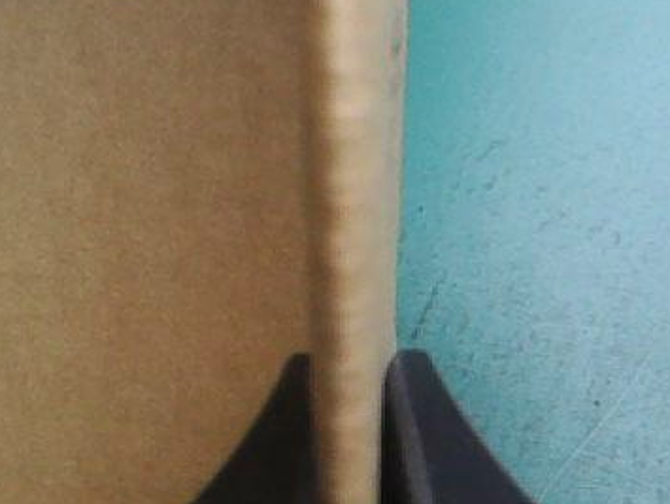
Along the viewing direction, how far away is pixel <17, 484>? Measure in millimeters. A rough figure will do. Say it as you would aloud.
One hundred ninety millimetres

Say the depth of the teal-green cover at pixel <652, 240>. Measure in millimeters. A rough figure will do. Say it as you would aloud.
Four hundred two millimetres

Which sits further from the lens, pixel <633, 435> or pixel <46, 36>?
Pixel <633, 435>

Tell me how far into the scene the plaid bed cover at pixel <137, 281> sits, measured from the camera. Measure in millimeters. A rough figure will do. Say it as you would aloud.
Not found

